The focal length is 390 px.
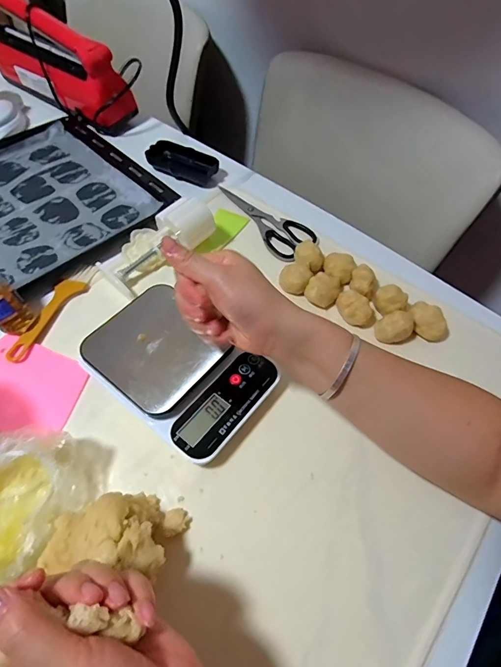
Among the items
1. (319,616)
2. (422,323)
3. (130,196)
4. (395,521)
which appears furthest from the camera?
(130,196)

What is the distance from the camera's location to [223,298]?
12.40 inches

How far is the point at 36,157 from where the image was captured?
2.017 feet

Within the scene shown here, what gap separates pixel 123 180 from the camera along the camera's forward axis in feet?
1.898

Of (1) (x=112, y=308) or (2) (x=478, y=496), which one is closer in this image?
(2) (x=478, y=496)

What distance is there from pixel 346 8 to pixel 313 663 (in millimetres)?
952

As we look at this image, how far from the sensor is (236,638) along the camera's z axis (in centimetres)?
32.4

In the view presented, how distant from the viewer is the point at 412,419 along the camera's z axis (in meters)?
0.319

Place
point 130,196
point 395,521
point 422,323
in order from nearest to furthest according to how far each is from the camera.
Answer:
point 395,521, point 422,323, point 130,196

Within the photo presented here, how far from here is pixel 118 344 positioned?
0.396 m

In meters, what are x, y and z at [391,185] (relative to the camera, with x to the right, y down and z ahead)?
(0.249, -0.263, 0.696)

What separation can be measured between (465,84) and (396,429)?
0.619 m

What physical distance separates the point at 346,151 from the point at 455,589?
65.5 centimetres

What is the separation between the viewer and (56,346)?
43.3 centimetres

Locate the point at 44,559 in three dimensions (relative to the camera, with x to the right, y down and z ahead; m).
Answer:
(-0.160, 0.176, 0.305)

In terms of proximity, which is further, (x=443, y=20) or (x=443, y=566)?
(x=443, y=20)

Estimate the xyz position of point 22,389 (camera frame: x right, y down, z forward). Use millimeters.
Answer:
(-233, 57, 401)

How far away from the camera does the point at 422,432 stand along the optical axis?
31.9 cm

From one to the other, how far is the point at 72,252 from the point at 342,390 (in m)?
0.385

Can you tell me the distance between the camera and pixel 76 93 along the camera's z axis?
0.638 meters

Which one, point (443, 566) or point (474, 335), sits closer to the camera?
point (443, 566)

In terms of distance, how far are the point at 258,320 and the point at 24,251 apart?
1.204 ft

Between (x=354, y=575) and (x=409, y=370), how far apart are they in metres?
0.177
